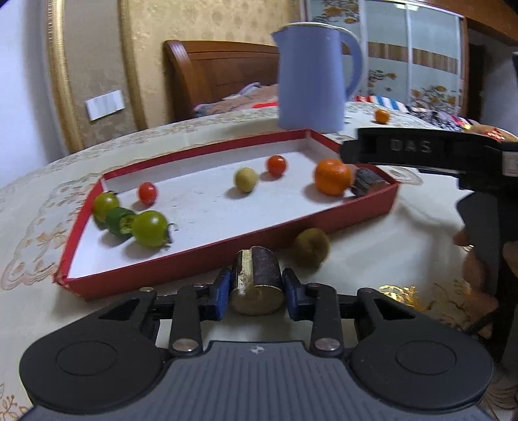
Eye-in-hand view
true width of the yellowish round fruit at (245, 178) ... 25 millimetres
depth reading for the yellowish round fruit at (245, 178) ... 263 millimetres
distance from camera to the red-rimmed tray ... 235 millimetres
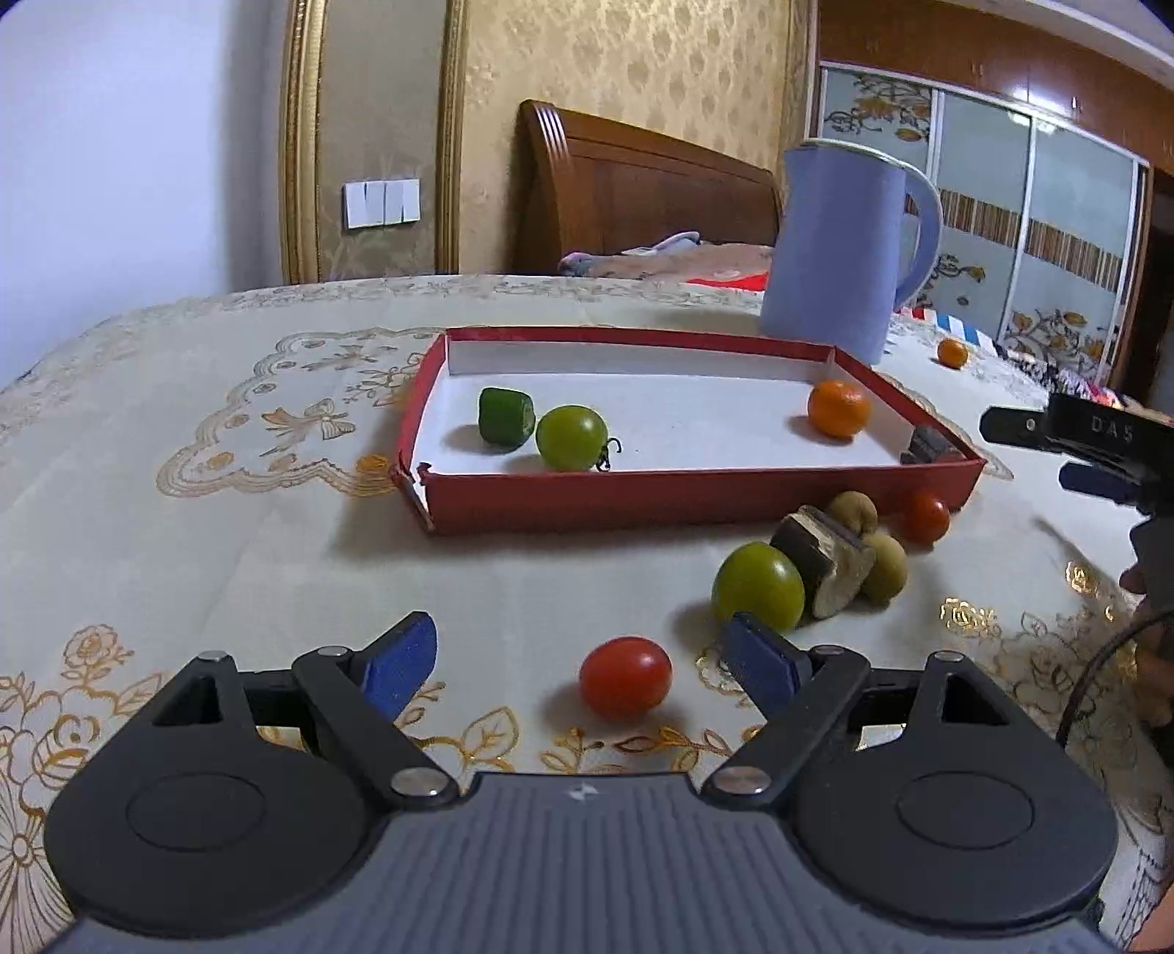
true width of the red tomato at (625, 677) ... 28 millimetres
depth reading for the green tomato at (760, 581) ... 180 millimetres
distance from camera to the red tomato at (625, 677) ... 151 millimetres
